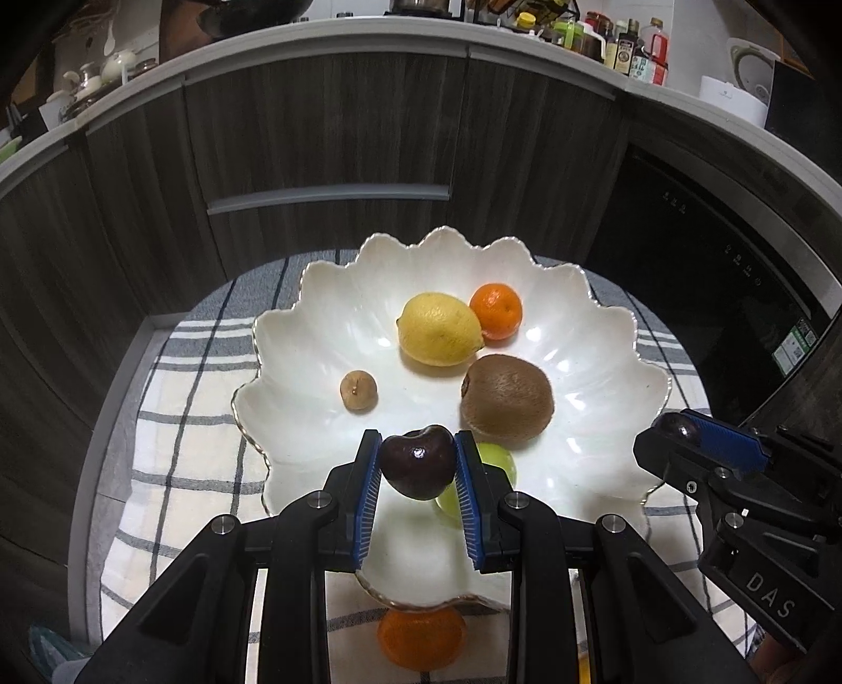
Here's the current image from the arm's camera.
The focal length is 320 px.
Jaw opening for the lemon near (440, 331)? [millimetres]
About 59 millimeters.

What's the spatial distance between the lemon near (440, 331) and the green apple near (492, 454)? [millimetres]
About 93 millimeters.

